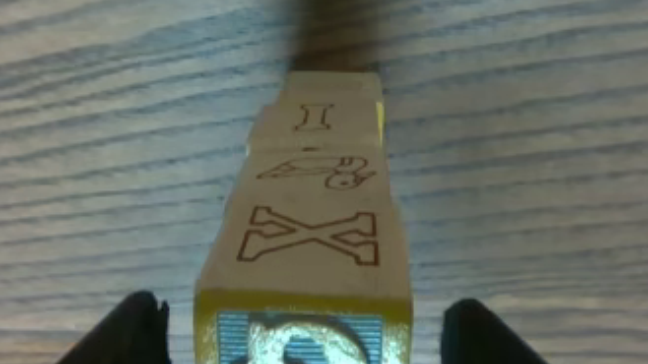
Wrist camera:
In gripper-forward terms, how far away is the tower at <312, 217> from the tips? The tower at <312, 217>: 0.6 inches.
